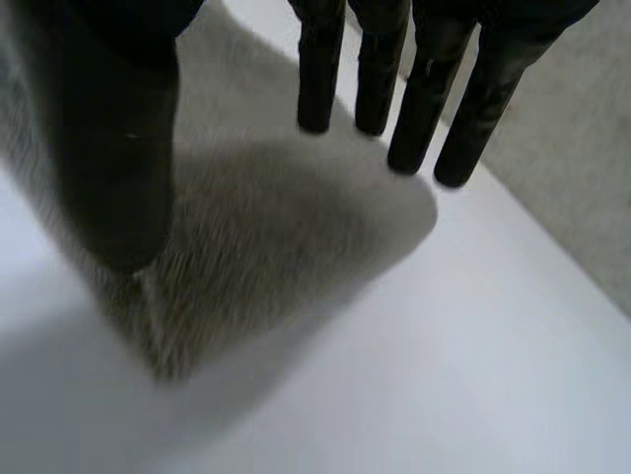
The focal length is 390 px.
Tell me if the spot at pixel (506, 159) is farther away than the spot at pixel (286, 48). True or false? -> True
For this image, determine the depth of the spot at pixel (349, 72). [millimetres] Number only. -> 512
What is the direct line distance between the spot at pixel (286, 48) and the spot at pixel (349, 72) in millimetres? Number only. -> 114
